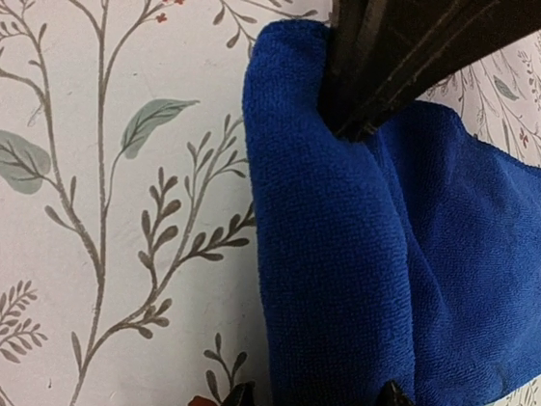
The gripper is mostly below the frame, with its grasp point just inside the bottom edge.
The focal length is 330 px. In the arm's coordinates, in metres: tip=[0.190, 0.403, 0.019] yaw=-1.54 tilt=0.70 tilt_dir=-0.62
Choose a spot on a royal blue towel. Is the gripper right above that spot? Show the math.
Royal blue towel: pixel (415, 248)
Where the gripper would land: (314, 397)
Gap right in the picture ≈ 0.036 m
Gap up in the picture ≈ 0.046 m
Picture right, in the arm's axes = (cos(yaw), sin(yaw)) = (cos(-1.54), sin(-1.54)) = (0.031, -1.000)
Picture up, in the arm's axes = (-sin(yaw), cos(yaw)) = (1.000, 0.031)
Move = gap right · picture right + gap up · picture up = 0.036 · (0.031, -1.000) + 0.046 · (1.000, 0.031) = (0.047, -0.035) m
Goal = tip + move = (0.190, 0.403) + (0.047, -0.035) = (0.237, 0.368) m
Distance to move = √(0.047² + (-0.035)²) = 0.059 m
Lined up (within 0.02 m)? 0.059 ≥ 0.02, so no
